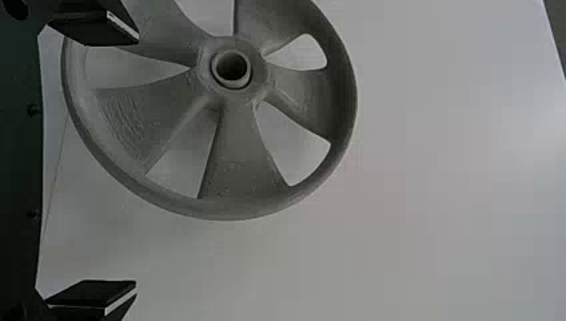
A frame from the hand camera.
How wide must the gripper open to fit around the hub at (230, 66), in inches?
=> 1.4 in or so.
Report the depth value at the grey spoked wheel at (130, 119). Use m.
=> Maybe 0.260 m.
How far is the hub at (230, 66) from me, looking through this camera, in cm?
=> I'd estimate 29.2 cm.
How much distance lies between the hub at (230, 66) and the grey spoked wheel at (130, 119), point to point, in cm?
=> Roughly 10.8 cm in a straight line.
